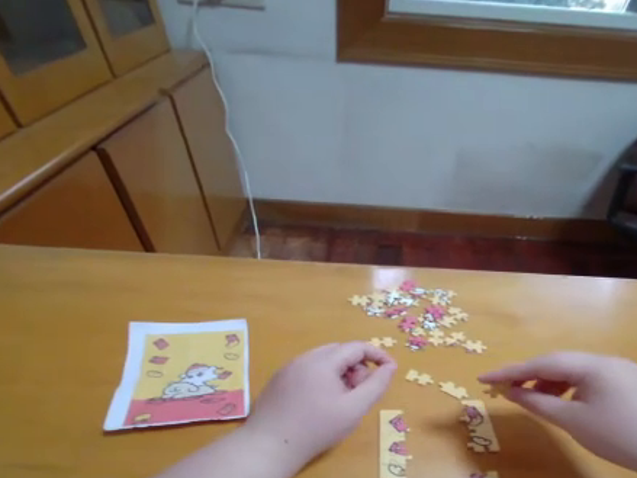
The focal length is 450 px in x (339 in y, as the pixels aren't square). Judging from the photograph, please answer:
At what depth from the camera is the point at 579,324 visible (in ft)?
1.470

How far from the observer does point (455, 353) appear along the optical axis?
411mm

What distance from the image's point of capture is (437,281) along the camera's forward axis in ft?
1.750

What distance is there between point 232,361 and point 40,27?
5.889 ft

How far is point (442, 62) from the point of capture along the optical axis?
1621mm

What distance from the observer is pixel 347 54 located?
5.422 feet

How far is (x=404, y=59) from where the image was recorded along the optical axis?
1.635 metres

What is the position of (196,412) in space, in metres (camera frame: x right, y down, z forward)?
(-0.100, 0.184, 0.346)

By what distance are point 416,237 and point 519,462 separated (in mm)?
1633

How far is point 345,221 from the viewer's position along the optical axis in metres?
1.933

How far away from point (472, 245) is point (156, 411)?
1744mm

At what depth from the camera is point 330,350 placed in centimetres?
30.3

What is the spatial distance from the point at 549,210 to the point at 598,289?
58.81 inches

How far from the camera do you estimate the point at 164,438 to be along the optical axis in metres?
0.327

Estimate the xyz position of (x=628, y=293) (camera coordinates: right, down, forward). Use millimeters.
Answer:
(370, 81, 501)

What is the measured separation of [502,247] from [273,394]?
1743 mm

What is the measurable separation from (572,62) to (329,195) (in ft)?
3.151

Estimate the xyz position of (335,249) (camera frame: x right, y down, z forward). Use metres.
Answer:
(0.073, 0.066, 1.881)
